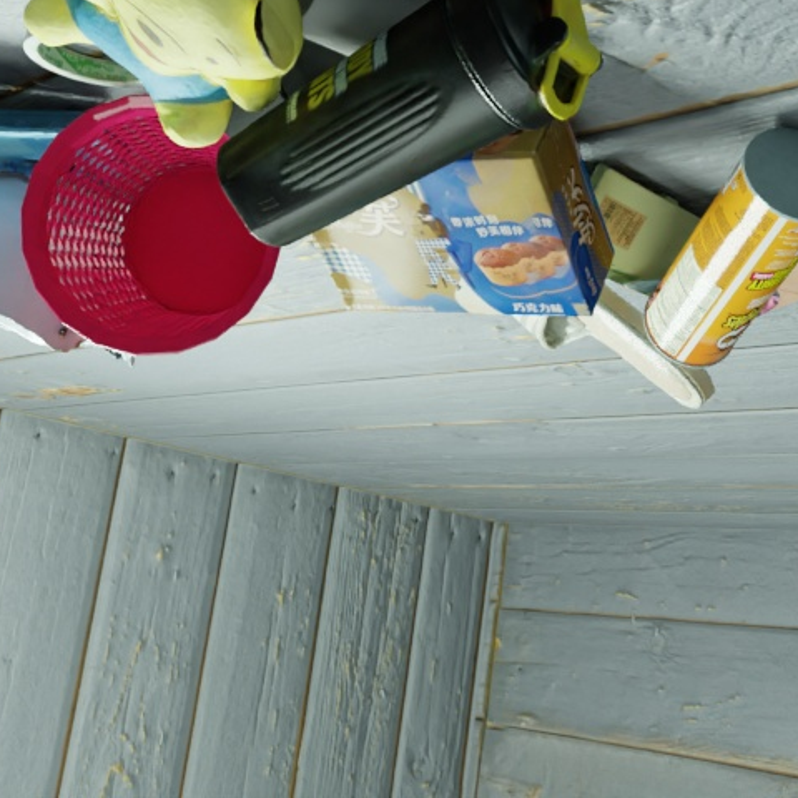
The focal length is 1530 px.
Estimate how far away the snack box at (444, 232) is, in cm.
109.7
